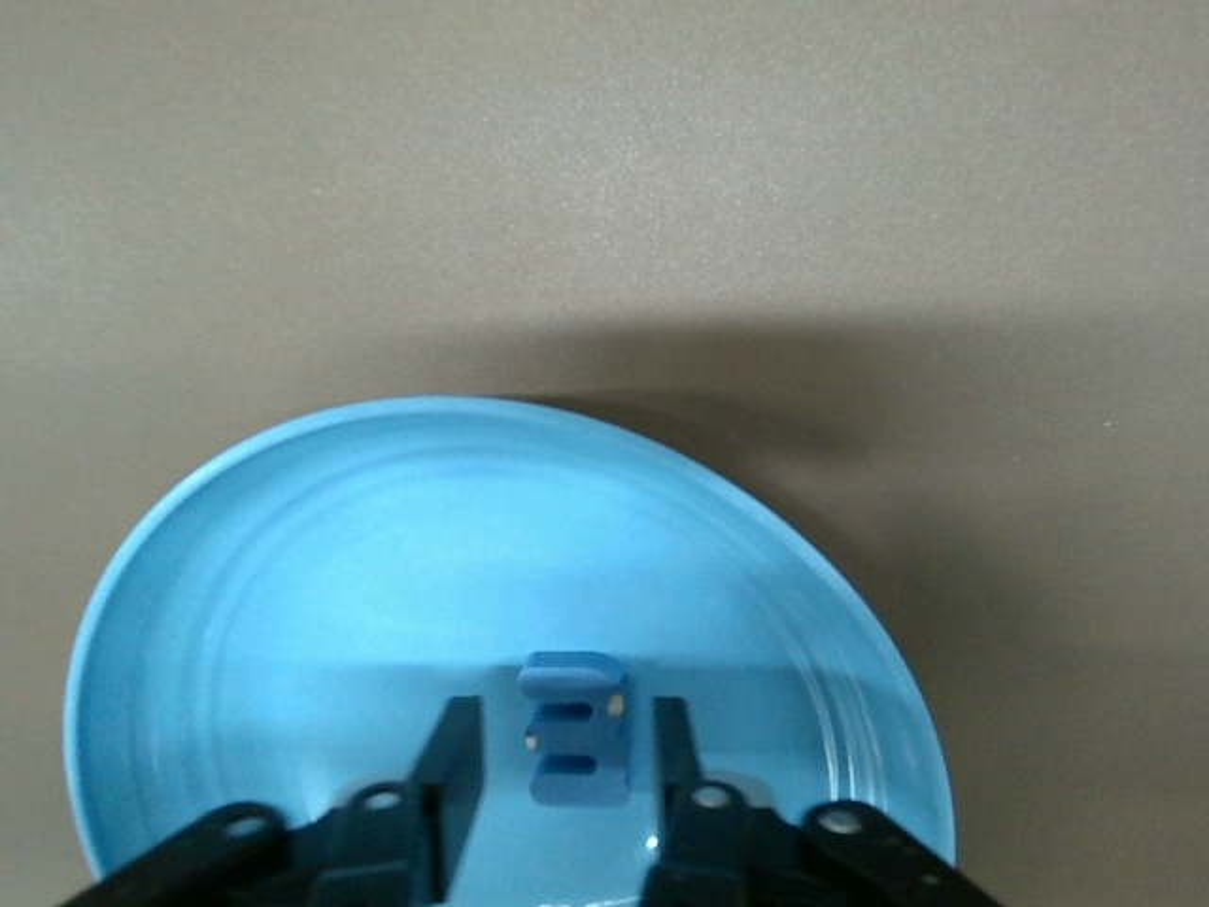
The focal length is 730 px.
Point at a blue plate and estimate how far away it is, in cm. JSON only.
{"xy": [367, 565], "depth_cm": 16.7}
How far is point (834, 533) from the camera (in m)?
0.158
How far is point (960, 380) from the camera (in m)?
0.147
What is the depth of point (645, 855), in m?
0.177
